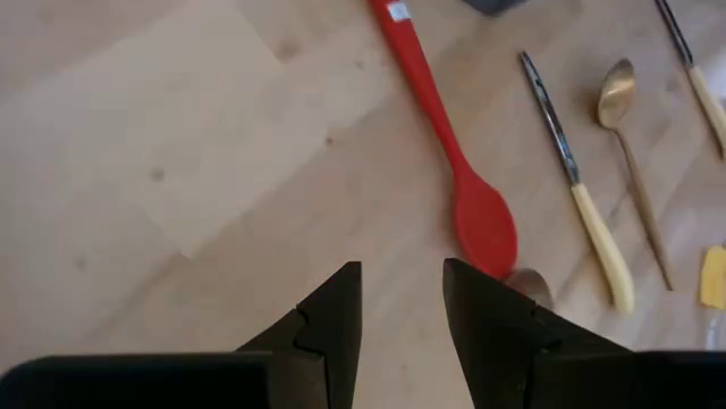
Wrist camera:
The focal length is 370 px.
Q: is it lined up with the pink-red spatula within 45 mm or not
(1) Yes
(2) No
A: 2
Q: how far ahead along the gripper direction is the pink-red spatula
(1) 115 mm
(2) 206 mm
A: 1
